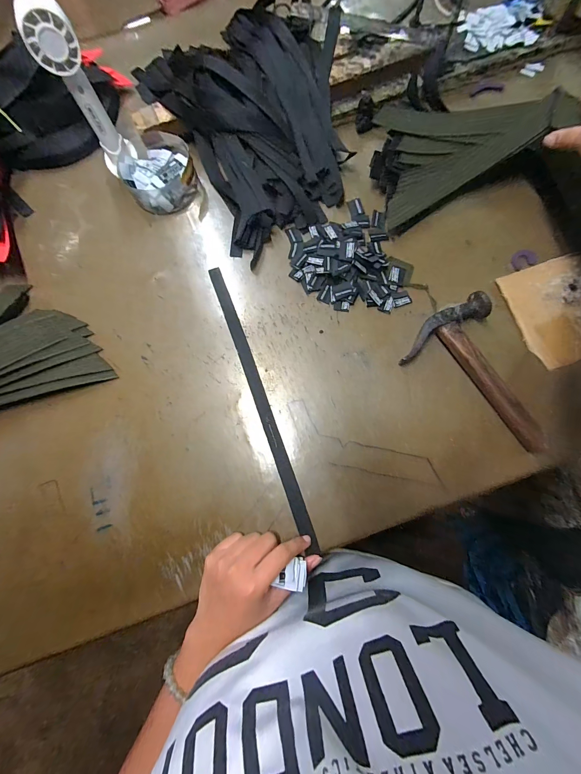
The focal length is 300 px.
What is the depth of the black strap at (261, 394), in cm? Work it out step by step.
Edge pixels: (214, 267), (315, 554)
Physical size ≈ 37.4 cm
Apparent size = √((315 - 214)² + (554 - 267)²) = 304 px
Depth = focal length · physical size / apparent size = 300 · 37.4 / 304 = 36.9 cm
